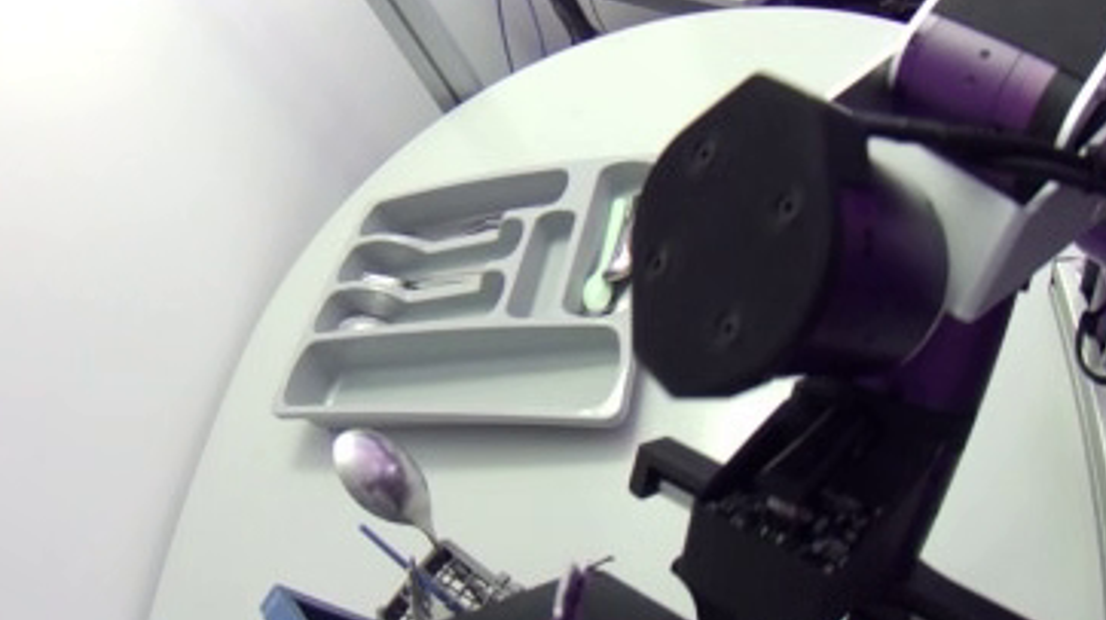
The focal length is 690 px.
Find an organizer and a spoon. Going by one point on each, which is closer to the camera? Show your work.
Organizer: at (459, 331), depth ≈ 58.3 cm
Spoon: at (377, 471), depth ≈ 34.3 cm
Depths: 34.3 < 58.3
Closer: spoon
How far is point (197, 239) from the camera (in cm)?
76.4
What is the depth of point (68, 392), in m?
0.589
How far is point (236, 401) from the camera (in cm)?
75.8
